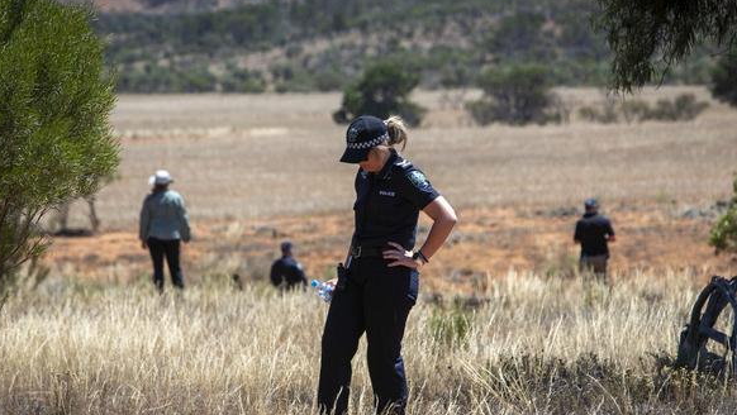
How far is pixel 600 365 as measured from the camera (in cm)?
734

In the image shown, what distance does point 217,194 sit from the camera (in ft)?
116

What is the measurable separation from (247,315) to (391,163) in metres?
4.75

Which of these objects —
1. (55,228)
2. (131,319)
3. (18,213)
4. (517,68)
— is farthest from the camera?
(517,68)

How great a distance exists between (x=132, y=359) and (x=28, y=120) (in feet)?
7.22

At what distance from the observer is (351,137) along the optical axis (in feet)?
18.8

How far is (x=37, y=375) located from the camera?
23.9ft

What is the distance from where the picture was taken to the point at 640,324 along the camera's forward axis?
8.50m

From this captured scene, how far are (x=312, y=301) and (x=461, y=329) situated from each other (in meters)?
2.99

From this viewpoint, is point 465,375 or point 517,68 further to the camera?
point 517,68

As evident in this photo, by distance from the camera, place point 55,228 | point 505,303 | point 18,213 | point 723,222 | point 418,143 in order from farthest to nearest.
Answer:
point 418,143 > point 55,228 > point 723,222 > point 505,303 > point 18,213

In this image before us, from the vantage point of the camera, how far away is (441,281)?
697 inches

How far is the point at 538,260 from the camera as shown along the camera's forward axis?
20.5m

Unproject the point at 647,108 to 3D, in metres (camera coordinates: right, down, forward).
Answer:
(16.00, -5.70, 67.41)

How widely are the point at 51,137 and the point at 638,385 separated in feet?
11.4

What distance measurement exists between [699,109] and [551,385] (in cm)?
6552

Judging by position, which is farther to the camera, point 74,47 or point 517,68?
point 517,68

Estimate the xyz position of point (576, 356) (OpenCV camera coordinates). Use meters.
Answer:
(1.37, 0.98, 7.73)

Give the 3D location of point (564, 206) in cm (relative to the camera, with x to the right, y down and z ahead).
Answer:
(485, -2, 2921)

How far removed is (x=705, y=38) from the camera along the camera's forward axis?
7.81 m

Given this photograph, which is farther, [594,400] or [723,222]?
[723,222]

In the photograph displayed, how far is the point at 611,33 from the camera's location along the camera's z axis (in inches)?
308

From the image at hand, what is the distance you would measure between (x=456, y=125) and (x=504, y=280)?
55552mm
